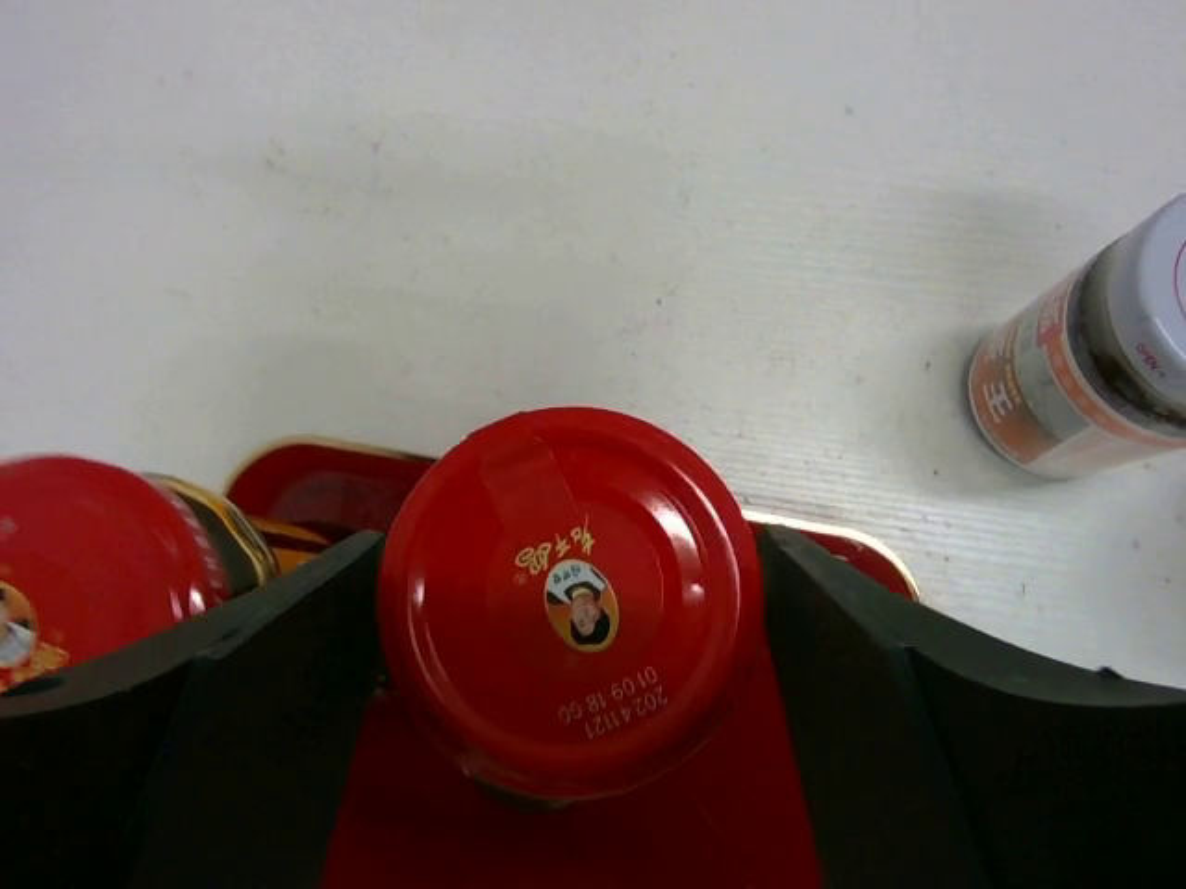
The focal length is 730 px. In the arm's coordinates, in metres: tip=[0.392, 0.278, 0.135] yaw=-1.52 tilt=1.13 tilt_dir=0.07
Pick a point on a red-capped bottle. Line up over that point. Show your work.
Red-capped bottle: at (566, 602)
Where the gripper would land: (571, 545)
Gap right in the picture ≈ 0.001 m
Gap up in the picture ≈ -0.014 m
Picture right, in the arm's axes = (cos(yaw), sin(yaw)) = (cos(-1.52), sin(-1.52)) = (0.051, -0.999)
Picture up, in the arm's axes = (-sin(yaw), cos(yaw)) = (0.999, 0.051)
Move = gap right × picture right + gap up × picture up = 0.001 × (0.051, -0.999) + (-0.014) × (0.999, 0.051) = (-0.014, -0.002) m
Goal = tip + move = (0.392, 0.278) + (-0.014, -0.002) = (0.378, 0.276) m
Distance to move = √((-0.014)² + (-0.002)²) = 0.014 m
Lined up before the move (within 0.02 m)? 0.014 < 0.02, so yes
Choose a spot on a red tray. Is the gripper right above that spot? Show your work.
Red tray: at (312, 486)
Where the gripper would land: (571, 545)
Gap right in the picture ≈ -0.101 m
Gap up in the picture ≈ 0.036 m
Picture right, in the arm's axes = (cos(yaw), sin(yaw)) = (cos(-1.52), sin(-1.52)) = (0.051, -0.999)
Picture up, in the arm's axes = (-sin(yaw), cos(yaw)) = (0.999, 0.051)
Move = gap right × picture right + gap up × picture up = -0.101 × (0.051, -0.999) + 0.036 × (0.999, 0.051) = (0.031, 0.103) m
Goal = tip + move = (0.392, 0.278) + (0.031, 0.103) = (0.423, 0.381) m
Distance to move = √(0.031² + 0.103²) = 0.108 m
Lined up (within 0.02 m)? 0.108 ≥ 0.02, so no
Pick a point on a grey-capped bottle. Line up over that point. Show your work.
Grey-capped bottle: at (1094, 352)
Where the gripper would land: (571, 545)
Gap right in the picture ≈ 0.139 m
Gap up in the picture ≈ 0.054 m
Picture right, in the arm's axes = (cos(yaw), sin(yaw)) = (cos(-1.52), sin(-1.52)) = (0.051, -0.999)
Picture up, in the arm's axes = (-sin(yaw), cos(yaw)) = (0.999, 0.051)
Move = gap right × picture right + gap up × picture up = 0.139 × (0.051, -0.999) + 0.054 × (0.999, 0.051) = (0.061, -0.136) m
Goal = tip + move = (0.392, 0.278) + (0.061, -0.136) = (0.453, 0.142) m
Distance to move = √(0.061² + (-0.136)²) = 0.149 m
Lined up before the move (within 0.02 m)? 0.149 ≥ 0.02, so no
